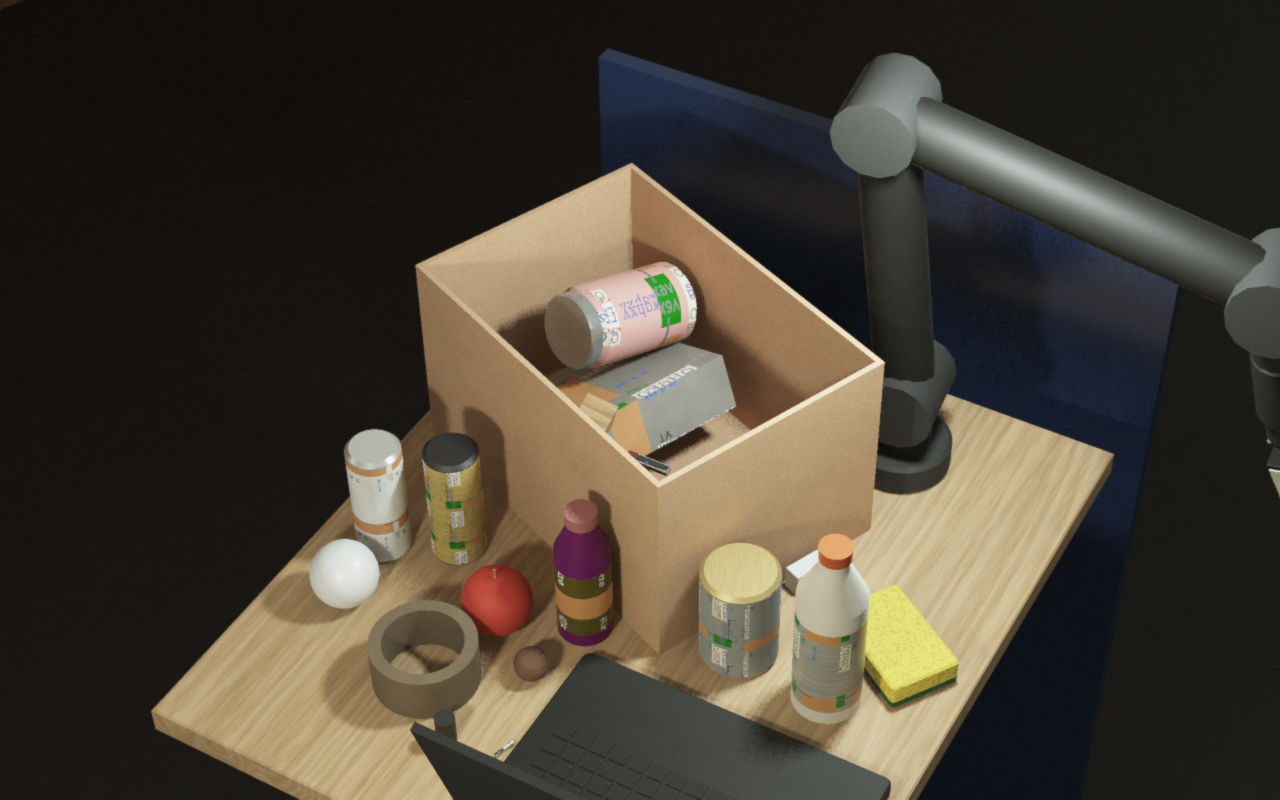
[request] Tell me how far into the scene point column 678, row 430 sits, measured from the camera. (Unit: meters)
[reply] around 2.21 m
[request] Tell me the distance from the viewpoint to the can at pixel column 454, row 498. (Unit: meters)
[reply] around 2.11 m
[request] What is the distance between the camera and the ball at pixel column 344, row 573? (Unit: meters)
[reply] around 2.10 m
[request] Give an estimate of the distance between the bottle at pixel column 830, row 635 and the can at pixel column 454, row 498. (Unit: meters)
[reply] around 0.39 m
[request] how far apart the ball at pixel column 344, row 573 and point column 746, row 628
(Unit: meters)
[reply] around 0.38 m
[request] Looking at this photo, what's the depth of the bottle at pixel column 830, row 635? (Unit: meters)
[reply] around 1.95 m
